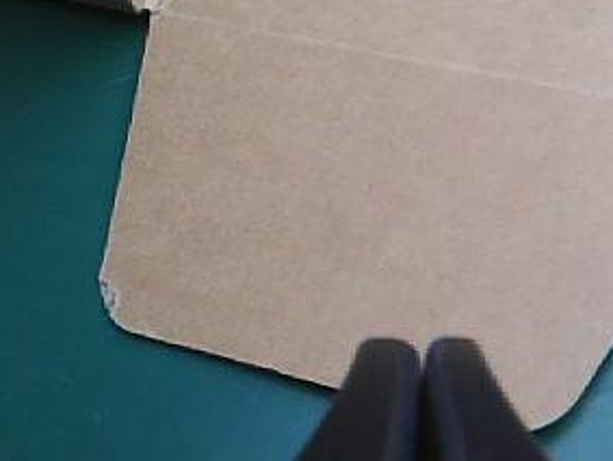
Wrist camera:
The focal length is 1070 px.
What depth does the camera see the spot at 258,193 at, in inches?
11.3 inches.
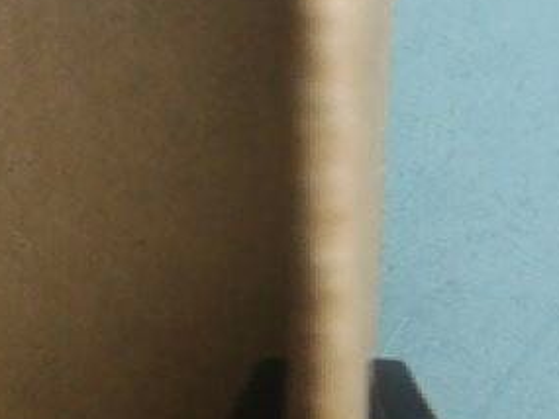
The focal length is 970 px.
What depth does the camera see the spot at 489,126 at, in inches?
14.0 inches.
